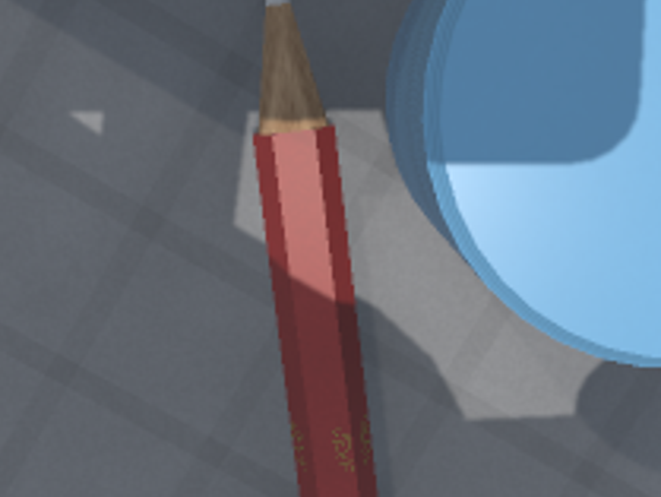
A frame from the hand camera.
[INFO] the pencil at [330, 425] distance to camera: 12.6 cm
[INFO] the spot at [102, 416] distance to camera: 13.5 cm
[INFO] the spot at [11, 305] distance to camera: 13.2 cm
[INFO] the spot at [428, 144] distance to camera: 8.9 cm
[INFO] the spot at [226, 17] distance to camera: 12.6 cm
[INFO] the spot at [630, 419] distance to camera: 13.8 cm
